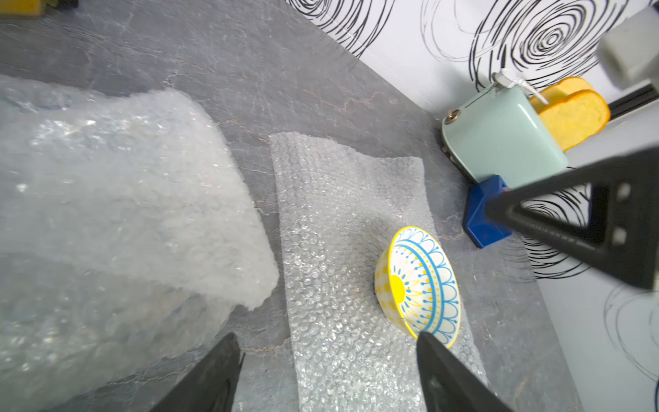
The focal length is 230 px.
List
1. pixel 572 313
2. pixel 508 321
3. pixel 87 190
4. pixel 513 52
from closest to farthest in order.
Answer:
pixel 87 190 → pixel 508 321 → pixel 513 52 → pixel 572 313

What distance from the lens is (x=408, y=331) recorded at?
0.224 metres

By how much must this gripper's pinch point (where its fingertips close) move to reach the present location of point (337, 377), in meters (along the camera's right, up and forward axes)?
(0.009, -0.094, 0.115)

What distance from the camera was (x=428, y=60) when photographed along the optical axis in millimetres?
495

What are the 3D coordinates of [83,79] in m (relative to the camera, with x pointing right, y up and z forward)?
(-0.187, 0.093, 0.176)

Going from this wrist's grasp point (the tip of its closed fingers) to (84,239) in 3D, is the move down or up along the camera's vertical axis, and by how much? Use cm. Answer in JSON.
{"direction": "up", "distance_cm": 3.8}

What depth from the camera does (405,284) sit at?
28.0 centimetres

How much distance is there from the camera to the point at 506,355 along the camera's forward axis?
0.388m

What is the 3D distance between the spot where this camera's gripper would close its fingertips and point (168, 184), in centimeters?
10.6

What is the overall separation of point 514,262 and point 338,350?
55.3 centimetres

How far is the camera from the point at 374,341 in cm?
24.7

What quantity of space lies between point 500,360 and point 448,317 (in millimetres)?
223

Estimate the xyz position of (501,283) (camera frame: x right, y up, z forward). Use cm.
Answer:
(35.6, -14.4, 47.1)

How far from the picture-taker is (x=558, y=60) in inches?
19.07

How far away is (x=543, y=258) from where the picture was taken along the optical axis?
2.016ft

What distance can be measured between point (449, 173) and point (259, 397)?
509 mm

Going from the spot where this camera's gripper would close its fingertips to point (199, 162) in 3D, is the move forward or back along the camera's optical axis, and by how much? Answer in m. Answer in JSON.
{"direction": "forward", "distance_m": 0.043}

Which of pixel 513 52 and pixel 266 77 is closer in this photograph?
pixel 266 77

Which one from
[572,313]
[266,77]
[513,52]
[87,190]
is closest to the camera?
[87,190]

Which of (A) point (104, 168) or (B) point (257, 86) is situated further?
(B) point (257, 86)

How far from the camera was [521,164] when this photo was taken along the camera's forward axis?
1.542 feet

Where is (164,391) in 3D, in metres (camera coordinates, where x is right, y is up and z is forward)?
(-0.104, -0.109, 0.146)

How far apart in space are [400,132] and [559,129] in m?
0.301

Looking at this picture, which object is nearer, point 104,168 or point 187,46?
point 104,168

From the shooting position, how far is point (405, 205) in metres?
0.368

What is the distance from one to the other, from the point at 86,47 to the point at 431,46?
533 millimetres

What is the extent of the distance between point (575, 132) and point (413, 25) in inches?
14.11
